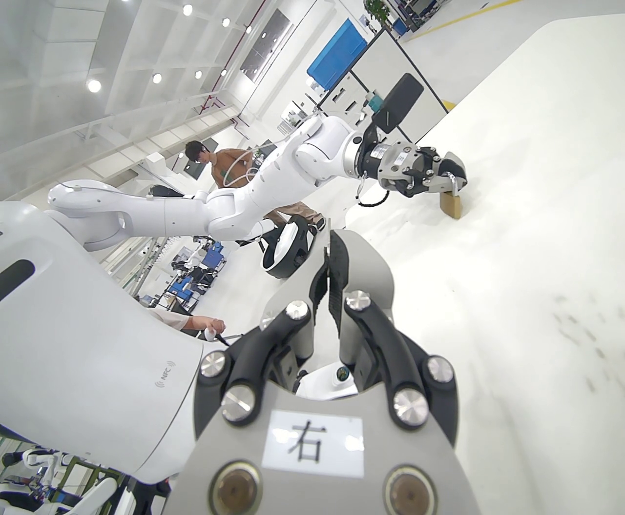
further back: the padlock at (451,204) or the surface at (198,407): The padlock at (451,204).
est. distance the padlock at (451,204) to the surface at (405,101): 15.3 cm.
estimated 3D distance, the surface at (80,160) to the surface at (198,407): 600.0 cm.
est. distance the surface at (197,414) to the surface at (514,35): 344.1 cm.
the surface at (197,414)/the surface at (514,35) closer to camera: The surface at (197,414).
point-to-point distance the surface at (442,29)–the surface at (372,411): 601.5 cm.
the surface at (80,160) observed depth: 387.9 cm.
